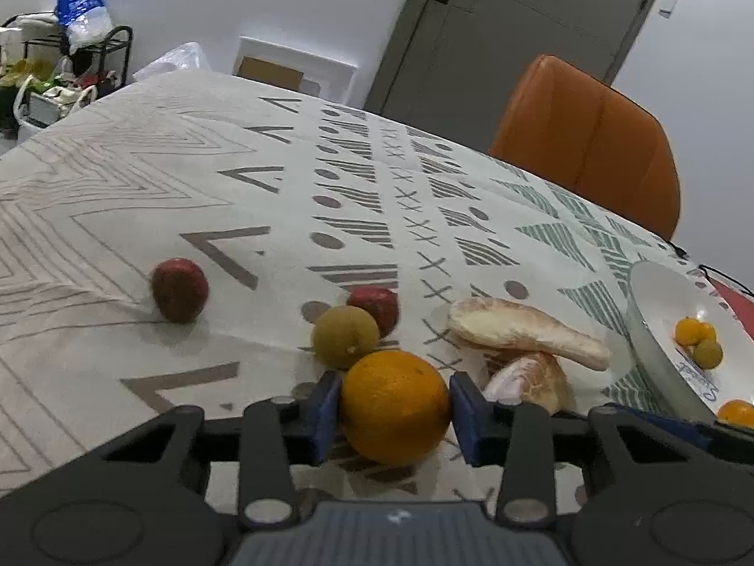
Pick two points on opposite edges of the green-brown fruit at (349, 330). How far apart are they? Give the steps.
Physical span ≈ 2.9 cm
Edge pixels: (314, 356), (372, 314)
Apparent span = √((372 - 314)² + (356 - 314)²) = 72 px
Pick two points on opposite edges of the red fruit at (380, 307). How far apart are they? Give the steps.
Physical span ≈ 2.5 cm
Edge pixels: (359, 286), (397, 324)
Apparent span = √((397 - 359)² + (324 - 286)²) = 54 px
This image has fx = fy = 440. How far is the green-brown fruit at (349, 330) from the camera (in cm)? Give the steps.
Depth = focal length × physical span / apparent span = 440 × 2.9 / 72 = 17.7 cm
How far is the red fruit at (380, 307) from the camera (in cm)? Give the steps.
Depth = focal length × physical span / apparent span = 440 × 2.5 / 54 = 20.4 cm
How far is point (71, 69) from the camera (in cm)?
121.4
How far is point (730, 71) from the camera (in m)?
0.949
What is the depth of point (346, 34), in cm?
143.2
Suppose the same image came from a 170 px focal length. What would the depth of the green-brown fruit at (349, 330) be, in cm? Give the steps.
Depth = focal length × physical span / apparent span = 170 × 2.9 / 72 = 6.8 cm
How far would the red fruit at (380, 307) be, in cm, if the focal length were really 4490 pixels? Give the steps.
Depth = focal length × physical span / apparent span = 4490 × 2.5 / 54 = 207.9 cm
